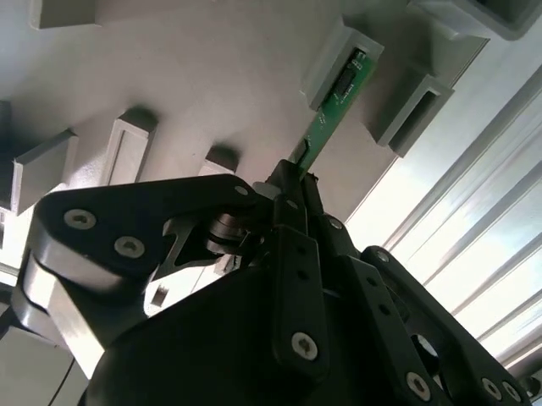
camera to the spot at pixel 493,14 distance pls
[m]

~0.112m

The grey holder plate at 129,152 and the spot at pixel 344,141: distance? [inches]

~4.4in

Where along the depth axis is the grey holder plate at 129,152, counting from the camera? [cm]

~17.5cm

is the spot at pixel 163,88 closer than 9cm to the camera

no

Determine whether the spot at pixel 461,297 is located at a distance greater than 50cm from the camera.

no

